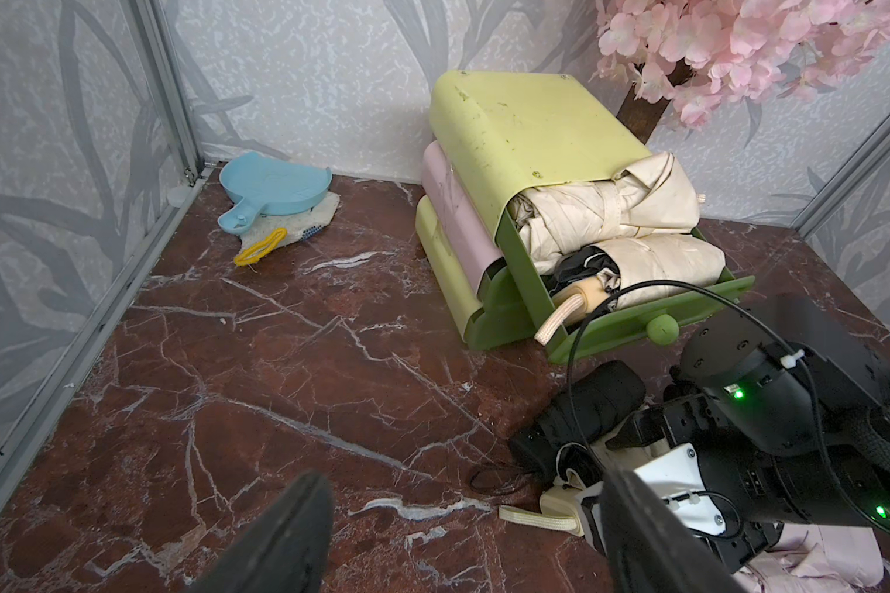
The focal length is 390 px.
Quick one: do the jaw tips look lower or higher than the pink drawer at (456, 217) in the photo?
The jaw tips are lower in the photo.
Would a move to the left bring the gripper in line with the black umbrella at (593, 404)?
No
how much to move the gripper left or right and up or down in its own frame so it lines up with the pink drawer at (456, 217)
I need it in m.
Move the gripper 0.009 meters left and 0.057 meters down.
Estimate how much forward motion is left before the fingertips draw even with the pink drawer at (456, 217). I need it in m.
I'd say 0.339 meters.
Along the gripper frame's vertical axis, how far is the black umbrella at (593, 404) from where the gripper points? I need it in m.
Go 0.210 meters down.
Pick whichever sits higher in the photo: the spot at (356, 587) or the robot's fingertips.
The robot's fingertips are higher in the photo.
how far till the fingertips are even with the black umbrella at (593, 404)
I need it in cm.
Approximately 23.7 centimeters.
